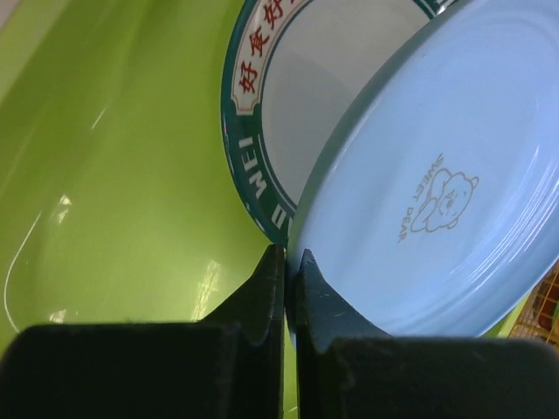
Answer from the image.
Measured from the camera, the spot at pixel column 138, row 192 is 0.19 metres away.
Measured from the camera, the spot at pixel column 224, row 87 is 0.17 metres away.
Measured from the camera, the spot at pixel column 58, row 277 is 0.18 metres away.
Measured from the camera, the spot at pixel column 412, row 308 is 0.21 metres away.
Measured from the camera, the spot at pixel column 139, row 63 is 0.17 metres away.
Measured from the camera, the spot at pixel column 62, row 122 is 0.16 metres away.
From the viewpoint of this photo, the spot at pixel column 137, row 77 is 0.18 metres away.
